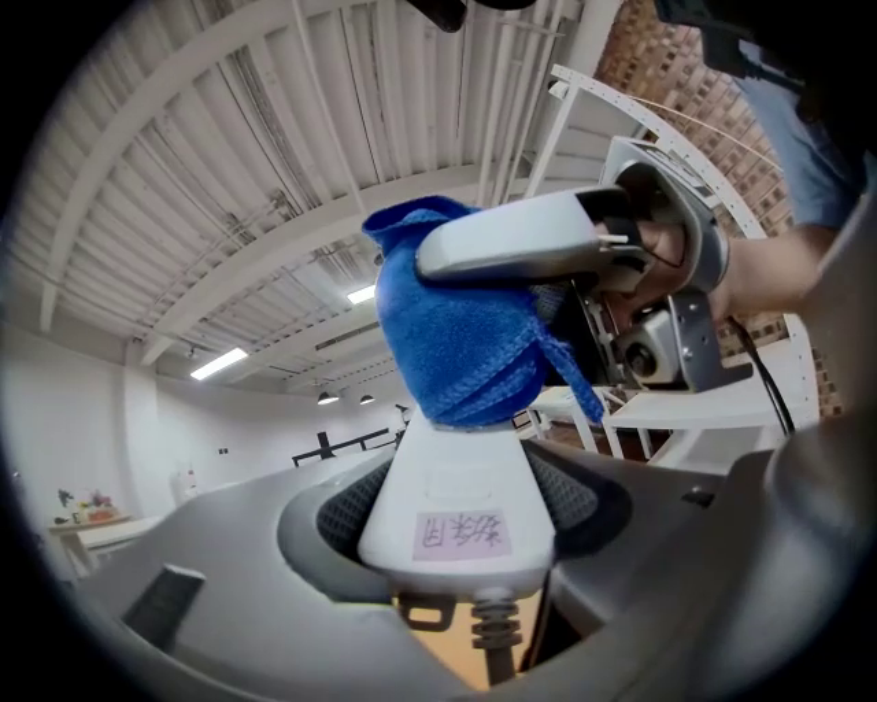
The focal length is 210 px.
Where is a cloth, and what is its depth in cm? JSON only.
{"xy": [473, 351], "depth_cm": 9.7}
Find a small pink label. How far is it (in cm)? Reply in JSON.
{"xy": [443, 535], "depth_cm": 3.9}
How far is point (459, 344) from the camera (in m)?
0.10
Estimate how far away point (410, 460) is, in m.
0.06
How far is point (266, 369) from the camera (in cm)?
337.3
